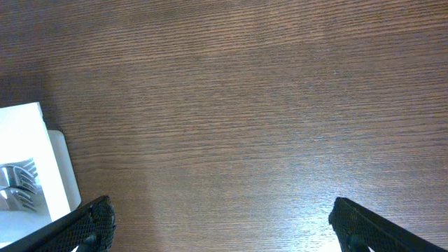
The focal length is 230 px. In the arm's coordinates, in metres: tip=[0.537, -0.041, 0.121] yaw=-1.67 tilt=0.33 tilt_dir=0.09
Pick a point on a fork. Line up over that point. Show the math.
Fork: at (16, 199)
Spot straight below the gripper: (230, 147)
Gap right in the picture ≈ -0.220 m
Gap up in the picture ≈ -0.058 m
Picture right, in the arm's axes = (cos(yaw), sin(yaw)) = (cos(-1.67), sin(-1.67)) = (-0.099, -0.995)
Picture up, in the arm's axes = (-sin(yaw), cos(yaw)) = (0.995, -0.099)
Move = gap right × picture right + gap up × picture up = -0.220 × (-0.099, -0.995) + (-0.058) × (0.995, -0.099) = (-0.036, 0.225) m
New position = tip + move = (0.537, -0.041) + (-0.036, 0.225) = (0.501, 0.184) m
Length of the move = √((-0.036)² + 0.225²) = 0.228 m
Lined up before the move (within 0.02 m)? 0.228 ≥ 0.02, so no
